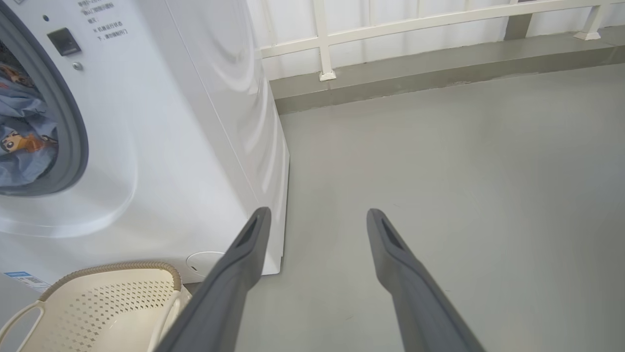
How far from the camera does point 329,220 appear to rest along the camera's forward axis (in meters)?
0.550

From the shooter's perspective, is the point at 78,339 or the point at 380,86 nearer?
the point at 78,339

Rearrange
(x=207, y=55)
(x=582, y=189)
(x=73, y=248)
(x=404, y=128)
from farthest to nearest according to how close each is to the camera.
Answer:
1. (x=404, y=128)
2. (x=582, y=189)
3. (x=73, y=248)
4. (x=207, y=55)

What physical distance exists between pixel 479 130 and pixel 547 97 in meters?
0.298

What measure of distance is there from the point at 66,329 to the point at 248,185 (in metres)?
0.432

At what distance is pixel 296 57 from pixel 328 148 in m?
0.463

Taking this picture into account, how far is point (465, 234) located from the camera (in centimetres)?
46.0

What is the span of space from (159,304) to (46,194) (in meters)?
0.274

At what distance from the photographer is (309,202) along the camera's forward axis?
60.3cm

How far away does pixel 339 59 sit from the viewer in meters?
1.036

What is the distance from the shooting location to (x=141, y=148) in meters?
0.264

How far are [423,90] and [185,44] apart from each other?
906 mm

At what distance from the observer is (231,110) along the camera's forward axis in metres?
0.336

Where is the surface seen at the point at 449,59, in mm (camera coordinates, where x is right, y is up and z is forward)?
(548, 468, 949)

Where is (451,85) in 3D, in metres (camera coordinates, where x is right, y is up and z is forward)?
(0.536, 0.347, 0.917)

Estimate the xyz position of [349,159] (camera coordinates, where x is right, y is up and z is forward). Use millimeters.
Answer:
(108, 46, 702)

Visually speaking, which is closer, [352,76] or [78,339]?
[78,339]

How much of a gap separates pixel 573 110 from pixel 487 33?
0.541 metres

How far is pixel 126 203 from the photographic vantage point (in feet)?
1.072

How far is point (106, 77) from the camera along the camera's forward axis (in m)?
0.223

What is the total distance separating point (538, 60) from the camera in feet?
2.808

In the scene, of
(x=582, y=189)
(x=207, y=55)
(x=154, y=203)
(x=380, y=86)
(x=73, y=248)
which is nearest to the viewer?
(x=207, y=55)

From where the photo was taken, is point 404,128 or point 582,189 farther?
point 404,128
